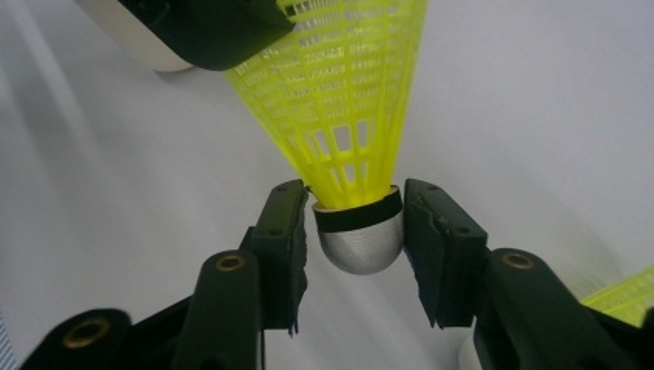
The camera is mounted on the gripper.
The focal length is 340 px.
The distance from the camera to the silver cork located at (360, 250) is 78 millimeters.
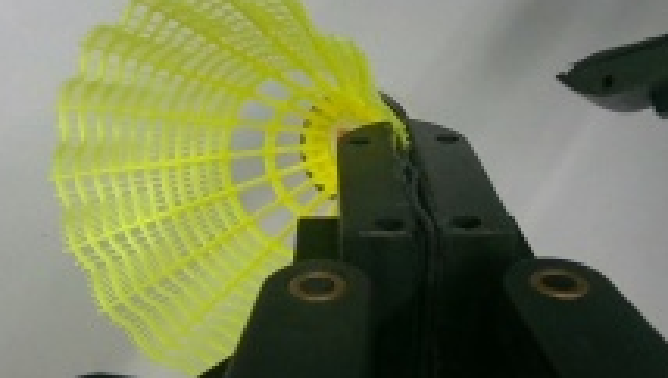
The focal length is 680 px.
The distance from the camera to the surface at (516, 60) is 227 millimeters.
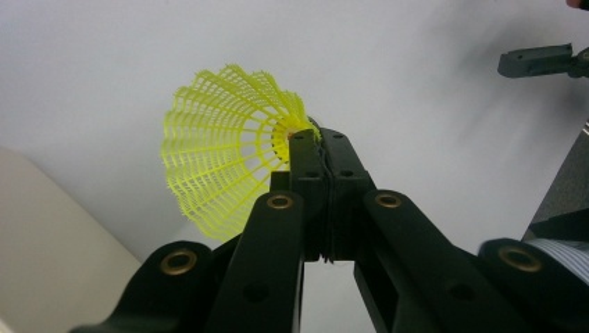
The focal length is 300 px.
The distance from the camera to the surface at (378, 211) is 75 millimeters.
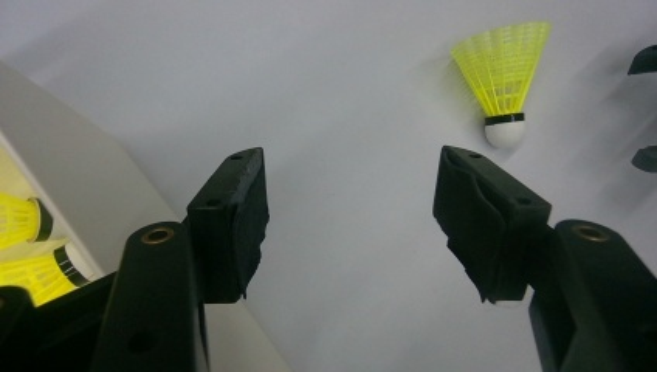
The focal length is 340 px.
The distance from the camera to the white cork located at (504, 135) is 240 millimeters.
